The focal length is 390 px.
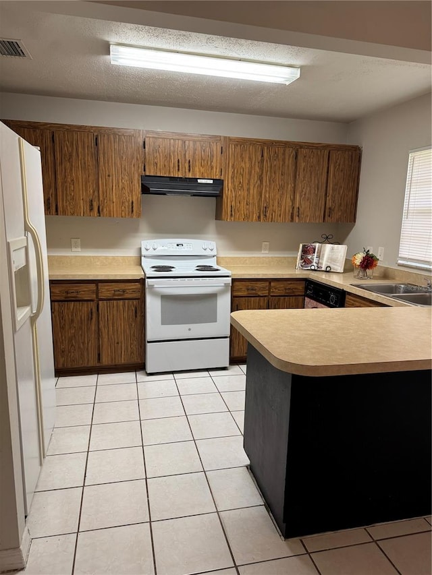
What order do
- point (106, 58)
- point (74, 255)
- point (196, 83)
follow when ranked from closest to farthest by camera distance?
point (106, 58) → point (196, 83) → point (74, 255)

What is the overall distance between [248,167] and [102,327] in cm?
202

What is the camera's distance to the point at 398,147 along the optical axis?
11.4 ft

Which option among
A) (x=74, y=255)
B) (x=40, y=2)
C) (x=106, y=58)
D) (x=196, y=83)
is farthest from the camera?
(x=74, y=255)

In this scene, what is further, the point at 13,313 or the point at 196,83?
the point at 196,83

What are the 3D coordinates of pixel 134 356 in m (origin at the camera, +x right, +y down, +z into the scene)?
(-0.73, 0.63, 3.54)

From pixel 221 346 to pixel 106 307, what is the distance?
1090mm

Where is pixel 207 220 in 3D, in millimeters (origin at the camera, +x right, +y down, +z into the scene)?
(-88, -703, 4090)

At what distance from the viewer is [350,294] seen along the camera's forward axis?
3.19 metres

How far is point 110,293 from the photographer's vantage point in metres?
3.39

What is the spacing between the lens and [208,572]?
160cm

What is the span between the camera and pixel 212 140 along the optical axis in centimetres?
366

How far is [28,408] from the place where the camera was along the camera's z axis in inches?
72.1

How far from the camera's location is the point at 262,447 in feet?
6.55

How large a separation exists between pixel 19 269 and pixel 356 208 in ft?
11.1

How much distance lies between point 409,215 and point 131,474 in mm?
2944

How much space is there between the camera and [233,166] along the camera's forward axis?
12.3 ft

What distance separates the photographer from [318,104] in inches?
138

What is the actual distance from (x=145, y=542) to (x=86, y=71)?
116 inches

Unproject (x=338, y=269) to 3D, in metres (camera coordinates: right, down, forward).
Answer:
(1.21, -0.17, 3.87)

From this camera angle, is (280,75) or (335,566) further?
(280,75)

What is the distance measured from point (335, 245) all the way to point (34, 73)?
296cm

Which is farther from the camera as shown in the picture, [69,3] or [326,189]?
[326,189]
